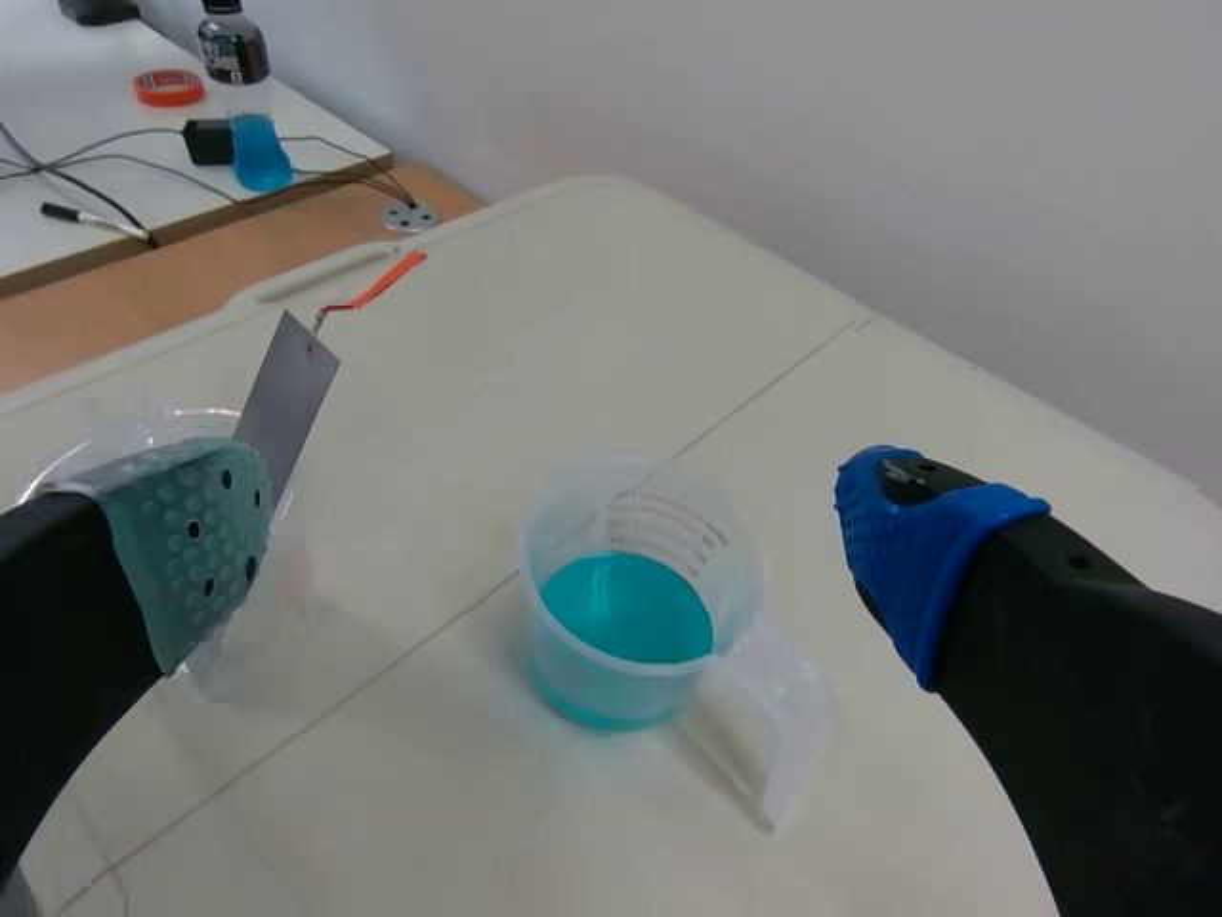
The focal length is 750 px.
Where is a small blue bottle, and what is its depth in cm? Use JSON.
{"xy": [252, 142], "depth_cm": 92.1}
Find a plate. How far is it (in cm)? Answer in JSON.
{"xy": [285, 404], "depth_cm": 27.7}
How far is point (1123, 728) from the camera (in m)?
0.068
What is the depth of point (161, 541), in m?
0.092
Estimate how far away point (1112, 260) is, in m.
0.541
